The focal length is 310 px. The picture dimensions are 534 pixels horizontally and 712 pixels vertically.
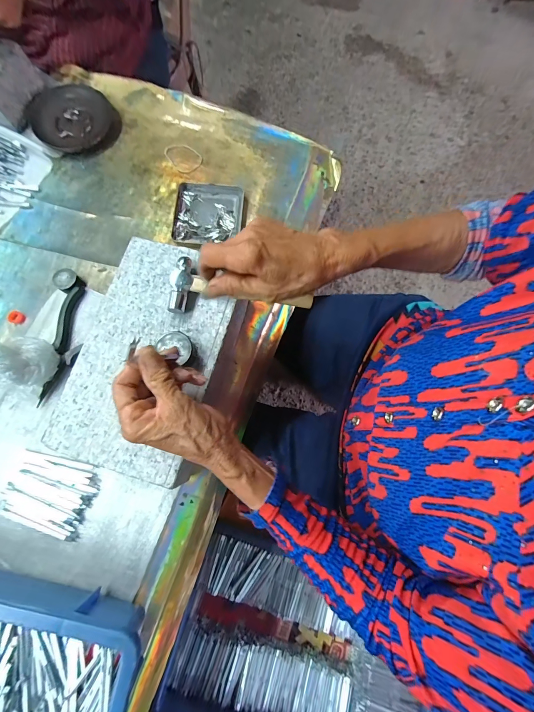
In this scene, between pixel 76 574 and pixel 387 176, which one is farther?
pixel 387 176

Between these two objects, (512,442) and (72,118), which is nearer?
(512,442)

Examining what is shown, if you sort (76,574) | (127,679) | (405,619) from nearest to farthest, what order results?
(405,619)
(127,679)
(76,574)

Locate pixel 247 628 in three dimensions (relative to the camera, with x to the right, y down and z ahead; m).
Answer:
(-0.036, 0.497, 0.561)

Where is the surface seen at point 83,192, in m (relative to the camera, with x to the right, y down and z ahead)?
(-0.278, -0.248, 0.468)

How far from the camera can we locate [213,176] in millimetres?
472

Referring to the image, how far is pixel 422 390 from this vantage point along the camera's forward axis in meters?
0.28

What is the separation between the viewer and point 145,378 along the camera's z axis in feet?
0.82

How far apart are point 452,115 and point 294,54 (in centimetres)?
71.1

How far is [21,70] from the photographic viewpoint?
0.48 meters

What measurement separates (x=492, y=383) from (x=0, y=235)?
2.062 feet

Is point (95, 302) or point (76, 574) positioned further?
point (95, 302)

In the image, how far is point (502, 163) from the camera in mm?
1107

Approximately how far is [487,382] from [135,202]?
49.4 centimetres

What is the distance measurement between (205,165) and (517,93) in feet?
4.70

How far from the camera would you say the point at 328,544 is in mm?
256

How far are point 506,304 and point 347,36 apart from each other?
68.87 inches

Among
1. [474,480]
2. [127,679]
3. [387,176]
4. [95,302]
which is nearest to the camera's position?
[474,480]

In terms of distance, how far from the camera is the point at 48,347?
384 mm

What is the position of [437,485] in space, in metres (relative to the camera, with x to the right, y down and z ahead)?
(0.124, 0.095, 0.225)

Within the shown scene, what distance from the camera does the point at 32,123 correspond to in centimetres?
48.6

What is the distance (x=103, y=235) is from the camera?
44.7cm

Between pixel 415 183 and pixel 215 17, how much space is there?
4.269 ft
